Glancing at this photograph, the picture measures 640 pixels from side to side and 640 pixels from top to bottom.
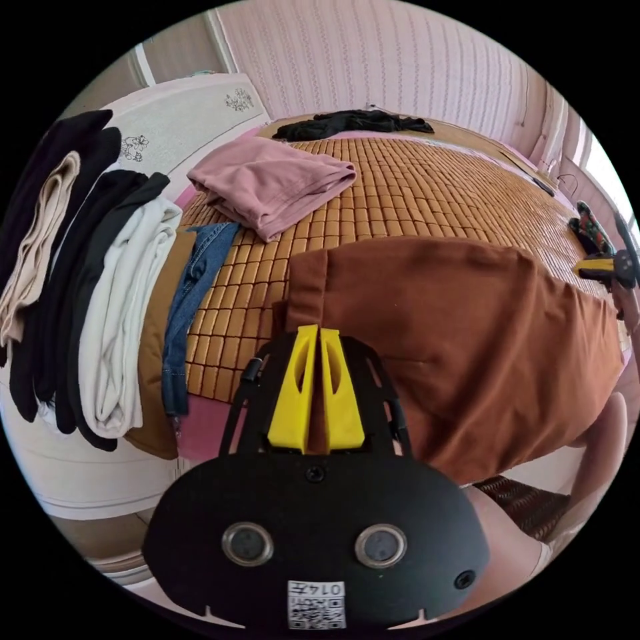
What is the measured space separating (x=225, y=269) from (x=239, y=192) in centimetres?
14.1

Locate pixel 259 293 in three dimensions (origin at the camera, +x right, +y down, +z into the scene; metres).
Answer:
(-0.088, -0.046, 0.250)

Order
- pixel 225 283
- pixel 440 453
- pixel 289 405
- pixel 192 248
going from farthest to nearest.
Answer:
1. pixel 225 283
2. pixel 192 248
3. pixel 440 453
4. pixel 289 405

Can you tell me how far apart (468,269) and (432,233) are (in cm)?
12.5

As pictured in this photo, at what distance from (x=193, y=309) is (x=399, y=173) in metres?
0.515

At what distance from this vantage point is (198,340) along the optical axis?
236 millimetres

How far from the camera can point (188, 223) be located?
370 millimetres

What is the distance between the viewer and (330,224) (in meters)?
0.286

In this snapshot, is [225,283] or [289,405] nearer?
[289,405]

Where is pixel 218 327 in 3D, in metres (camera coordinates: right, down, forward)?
(-0.145, 0.003, 0.238)

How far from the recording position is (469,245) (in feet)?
0.548

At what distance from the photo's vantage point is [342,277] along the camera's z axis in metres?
0.179

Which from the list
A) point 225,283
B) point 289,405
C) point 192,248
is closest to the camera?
point 289,405

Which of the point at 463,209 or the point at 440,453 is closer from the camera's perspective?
the point at 440,453

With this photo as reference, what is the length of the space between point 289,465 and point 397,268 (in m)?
0.184

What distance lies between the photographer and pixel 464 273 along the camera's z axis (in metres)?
0.170

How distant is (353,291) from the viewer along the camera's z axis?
0.579 ft

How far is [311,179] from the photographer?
0.286m

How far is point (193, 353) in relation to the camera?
22.8cm

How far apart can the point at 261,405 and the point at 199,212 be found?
0.548 metres

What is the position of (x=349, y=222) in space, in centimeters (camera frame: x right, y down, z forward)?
(4.5, -17.4, 28.5)

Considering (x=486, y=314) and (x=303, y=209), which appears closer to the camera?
(x=486, y=314)

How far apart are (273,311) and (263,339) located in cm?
3.8
